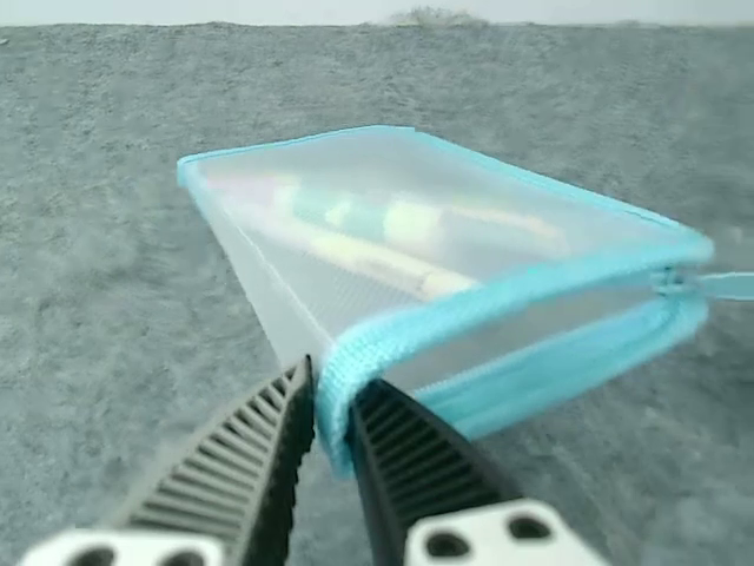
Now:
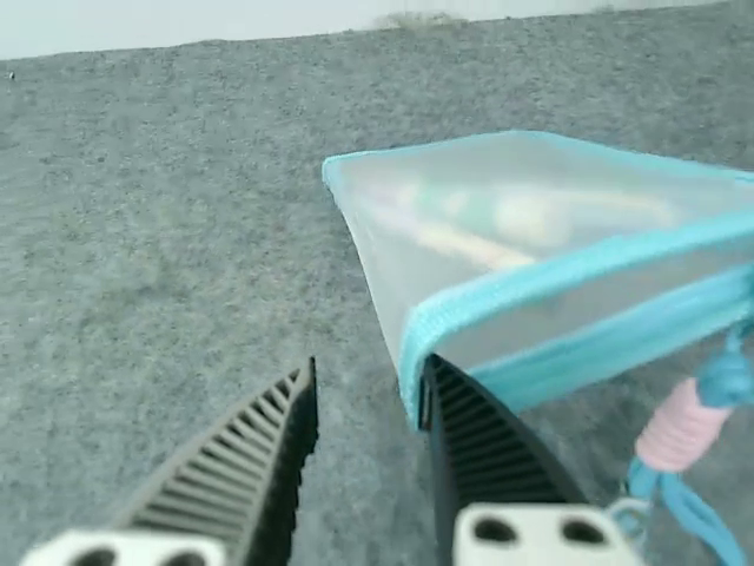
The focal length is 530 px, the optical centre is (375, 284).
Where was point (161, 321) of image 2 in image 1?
[132, 308]
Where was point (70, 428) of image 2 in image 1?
[11, 424]
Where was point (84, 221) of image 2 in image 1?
[58, 194]
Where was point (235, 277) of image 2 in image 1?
[216, 266]
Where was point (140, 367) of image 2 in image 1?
[101, 358]
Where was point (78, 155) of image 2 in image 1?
[61, 126]
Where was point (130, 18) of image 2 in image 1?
out of view
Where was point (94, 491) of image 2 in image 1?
[31, 498]
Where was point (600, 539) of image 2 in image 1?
on the gripper
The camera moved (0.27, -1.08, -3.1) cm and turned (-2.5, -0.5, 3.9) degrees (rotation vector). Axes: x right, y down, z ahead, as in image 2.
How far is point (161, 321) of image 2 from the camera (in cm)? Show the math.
Same point in image 1: (132, 308)
Lens distortion: small
With the camera's turn undone = (132, 308) rotated by (2.5, 0.5, -3.9) degrees = (139, 301)
Shift in x = 139 - 161 = -22 px
Pixels from centre = 139 - 375 = -236 px
Depth = (focal length * move right - pixels from centre * move ahead) / shift = (530 * 0.27 - (-236) * (-3.1)) / (-22) = (143.1 - 731.6) / (-22) = -588.5 / (-22) = 26.8 cm
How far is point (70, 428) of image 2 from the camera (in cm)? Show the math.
Same point in image 1: (11, 424)
Lens distortion: small
With the camera's turn undone = (11, 424) rotated by (2.5, 0.5, -3.9) degrees = (31, 423)
Shift in x = 31 - 70 = -39 px
Pixels from centre = 31 - 375 = -344 px
Depth = (focal length * move right - pixels from centre * move ahead) / shift = (530 * 0.27 - (-344) * (-3.1)) / (-39) = (143.1 - 1066.4) / (-39) = -923.3 / (-39) = 23.7 cm
